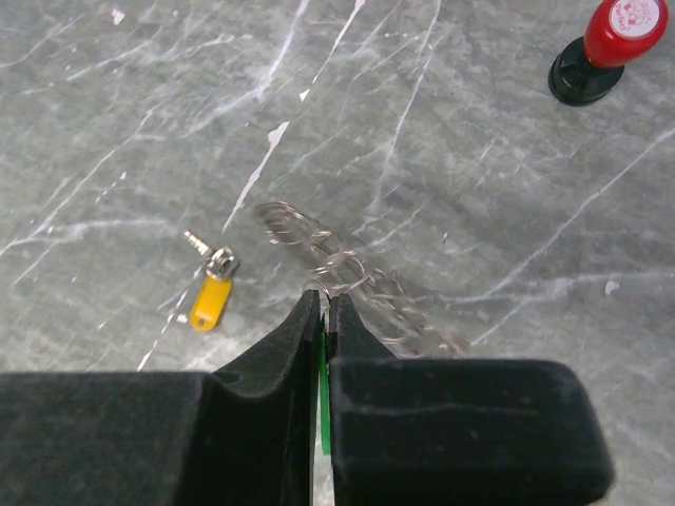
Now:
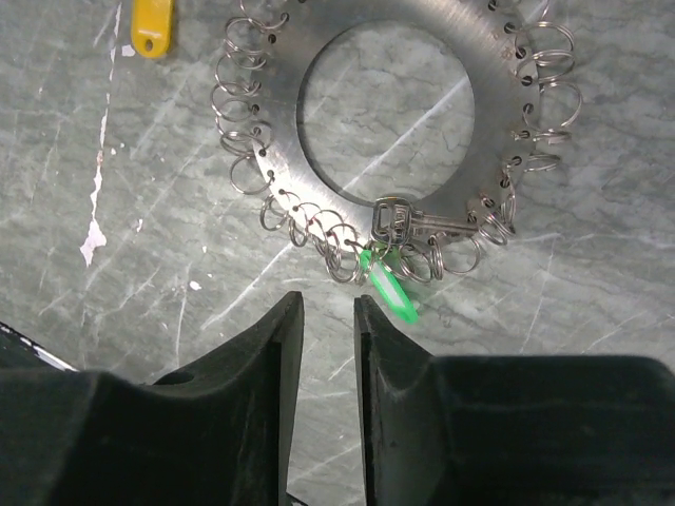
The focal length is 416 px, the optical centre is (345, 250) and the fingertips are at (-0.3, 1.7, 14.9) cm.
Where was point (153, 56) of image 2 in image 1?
[201, 330]
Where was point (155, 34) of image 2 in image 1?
[208, 317]
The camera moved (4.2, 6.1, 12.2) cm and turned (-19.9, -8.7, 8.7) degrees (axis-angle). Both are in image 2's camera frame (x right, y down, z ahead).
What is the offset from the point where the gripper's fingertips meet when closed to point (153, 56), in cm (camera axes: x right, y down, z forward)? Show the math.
Same point in image 1: (201, 330)
Lens distortion: small
Corrected for the turn = (201, 330) rotated by (19.9, 8.7, -8.7) degrees = (273, 199)
Parallax in y = 199 - 56 = 143 px
Pixels from centre = 199 - 250 = -51 px
Depth = (focal length · move down - pixels from centre · move ahead) / parallax = (416 · 6.1 - (-51) · 12.2) / 143 = (2537.6 - (-622.2)) / 143 = 3159.8 / 143 = 22.1 cm
Right of the camera = (x - centre x) · depth / focal length = (153 - 345) · 22.1 / 416 = -10.2 cm
Down from the camera = (y - centre y) · depth / focal length = (56 - 250) · 22.1 / 416 = -10.3 cm
Offset = (right, down, depth) - fingertips = (-10.2, -10.3, 22.1) - (-0.3, 1.7, 14.9) = (-9.9, -12.0, 7.2) cm
Between the fingers? no
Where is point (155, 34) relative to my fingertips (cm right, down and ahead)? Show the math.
Same point in image 1: (208, 317)
Lens distortion: small
Corrected for the turn = (208, 317) rotated by (19.9, 8.7, -8.7) degrees = (276, 186)
Parallax in y = 186 - 34 = 152 px
Pixels from centre = 186 - 250 = -64 px
Depth = (focal length · move down - pixels from centre · move ahead) / parallax = (416 · 6.1 - (-64) · 12.2) / 152 = (2537.6 - (-780.8)) / 152 = 3318.4 / 152 = 21.8 cm
Right of the camera ≈ -10.1 cm
Down from the camera ≈ -11.5 cm
Offset = (right, down, depth) - fingertips = (-10.1, -11.5, 21.8) - (-0.3, 1.7, 14.9) = (-9.8, -13.2, 6.9) cm
Between the fingers? no
